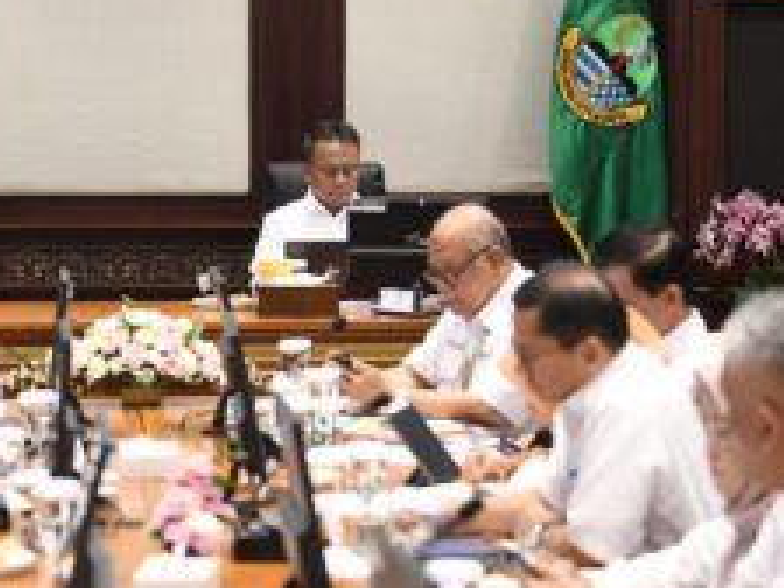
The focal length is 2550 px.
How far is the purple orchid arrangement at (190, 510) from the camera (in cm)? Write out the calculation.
Opposite edges: (194, 454), (193, 555)
Actual span ≈ 18.4 cm
Apparent span = sqrt((194 - 193)^2 + (555 - 454)^2) = 101 px
Distance from the camera = focal length * actual span / apparent span = 2550 * 18.4 / 101 = 464.6 cm
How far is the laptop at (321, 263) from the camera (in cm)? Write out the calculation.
Opposite edges: (286, 255), (349, 255)
Actual span ≈ 20.7 cm
Apparent span = 349 - 286 = 63 px
Distance from the camera = focal length * actual span / apparent span = 2550 * 20.7 / 63 = 837.9 cm
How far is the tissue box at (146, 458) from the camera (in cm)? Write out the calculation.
Opposite edges: (113, 455), (179, 461)
Actual span ≈ 15.4 cm
Apparent span = sqrt((179 - 113)^2 + (461 - 455)^2) = 66 px
Distance from the camera = focal length * actual span / apparent span = 2550 * 15.4 / 66 = 595.0 cm
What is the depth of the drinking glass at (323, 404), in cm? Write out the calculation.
Opposite edges: (323, 364), (325, 443)
Actual span ≈ 19.5 cm
Apparent span = sqrt((325 - 323)^2 + (443 - 364)^2) = 79 px
Distance from the camera = focal length * actual span / apparent span = 2550 * 19.5 / 79 = 629.4 cm
